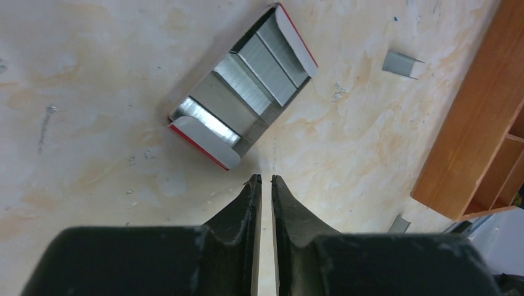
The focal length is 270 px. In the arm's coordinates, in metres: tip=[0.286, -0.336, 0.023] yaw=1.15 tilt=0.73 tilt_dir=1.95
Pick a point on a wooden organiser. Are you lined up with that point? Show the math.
Wooden organiser: pixel (470, 181)
Where the gripper would land if it went straight down: (257, 175)
Gap right in the image ≈ 0.201 m
Gap up in the image ≈ -0.043 m
Image right, in the arm's axes = (cos(yaw), sin(yaw)) = (cos(1.15), sin(1.15)) = (0.408, 0.913)
Image up, in the arm's axes = (-sin(yaw), cos(yaw)) = (-0.913, 0.408)
Move = gap right × image right + gap up × image up = 0.201 × (0.408, 0.913) + (-0.043) × (-0.913, 0.408) = (0.121, 0.166) m
Target = tip + move = (0.286, -0.336) + (0.121, 0.166) = (0.407, -0.170) m
Distance to move = √(0.121² + 0.166²) = 0.205 m
Lined up (within 0.02 m)? 0.205 ≥ 0.02, so no
